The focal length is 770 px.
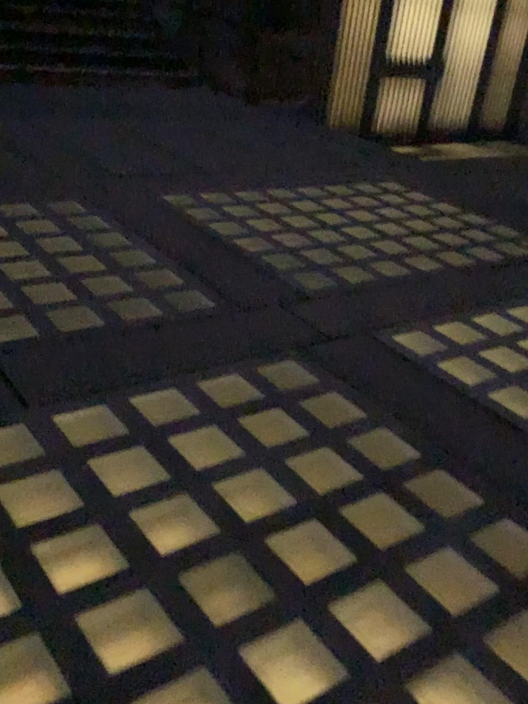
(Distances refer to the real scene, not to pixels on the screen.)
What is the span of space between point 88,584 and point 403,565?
814 mm

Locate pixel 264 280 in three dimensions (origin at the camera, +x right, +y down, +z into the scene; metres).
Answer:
(0.00, -0.35, 3.74)

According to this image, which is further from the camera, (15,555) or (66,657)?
(15,555)

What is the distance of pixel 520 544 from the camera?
2.22 m

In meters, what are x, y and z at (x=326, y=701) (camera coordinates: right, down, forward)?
(0.13, 0.74, 1.66)

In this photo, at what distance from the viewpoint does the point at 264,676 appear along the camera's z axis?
1.73 metres

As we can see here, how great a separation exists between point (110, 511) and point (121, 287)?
151cm

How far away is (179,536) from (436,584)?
684 mm

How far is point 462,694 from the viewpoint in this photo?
1.73 metres

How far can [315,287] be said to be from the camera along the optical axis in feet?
12.3

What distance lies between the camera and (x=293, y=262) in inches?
158

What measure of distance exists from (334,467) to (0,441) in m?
1.02

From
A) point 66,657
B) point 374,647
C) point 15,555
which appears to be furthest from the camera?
point 15,555

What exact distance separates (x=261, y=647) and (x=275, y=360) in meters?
1.38

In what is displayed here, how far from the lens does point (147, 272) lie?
3.63 meters

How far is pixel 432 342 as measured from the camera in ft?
10.9

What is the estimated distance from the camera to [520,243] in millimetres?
4812

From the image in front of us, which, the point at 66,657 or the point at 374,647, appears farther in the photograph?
the point at 374,647

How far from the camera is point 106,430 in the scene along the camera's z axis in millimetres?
2474

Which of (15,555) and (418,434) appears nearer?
(15,555)

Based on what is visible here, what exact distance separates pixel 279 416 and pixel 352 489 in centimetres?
43

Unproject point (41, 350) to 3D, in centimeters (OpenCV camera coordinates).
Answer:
(-82, -1, 288)

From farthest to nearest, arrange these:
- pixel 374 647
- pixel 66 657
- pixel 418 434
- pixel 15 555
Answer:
1. pixel 418 434
2. pixel 15 555
3. pixel 374 647
4. pixel 66 657
